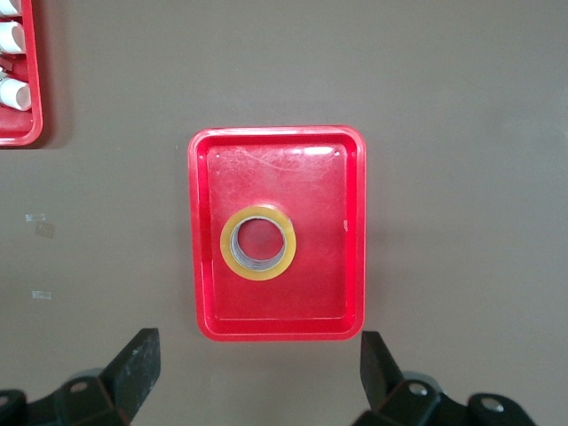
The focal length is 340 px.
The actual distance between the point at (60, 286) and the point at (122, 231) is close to 6 inches.
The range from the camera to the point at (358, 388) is 23 inches.
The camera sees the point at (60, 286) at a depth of 22 inches.
